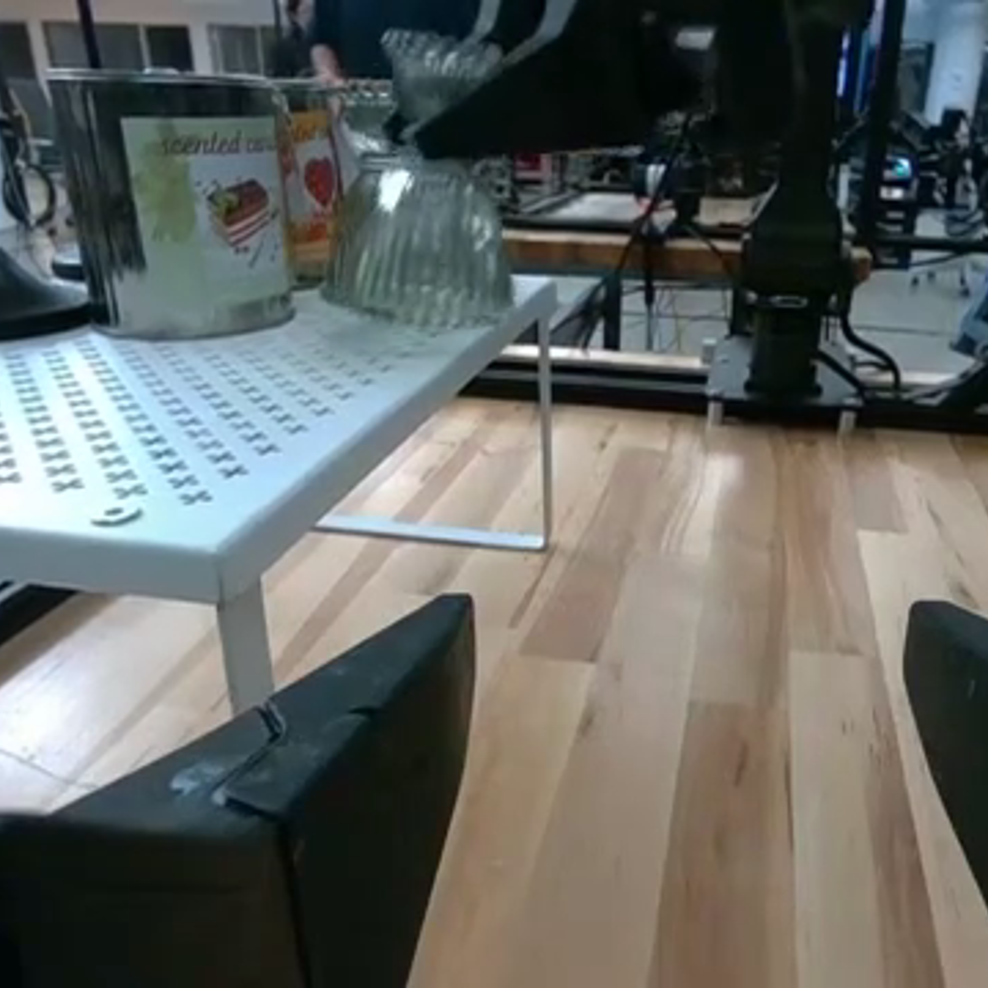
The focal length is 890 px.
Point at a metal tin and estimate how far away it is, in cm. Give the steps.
Pixel: (168, 138)
Endpoints: (72, 208), (283, 194)
Span in the image = √((283 − 72)² + (208 − 194)²) = 211 px
Actual span ≈ 7.8 cm
Depth = focal length × actual span ÷ span in the image = 890 × 7.8 ÷ 211 = 32.9 cm
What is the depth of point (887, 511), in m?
0.576
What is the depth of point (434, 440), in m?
0.666
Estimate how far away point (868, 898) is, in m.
0.292
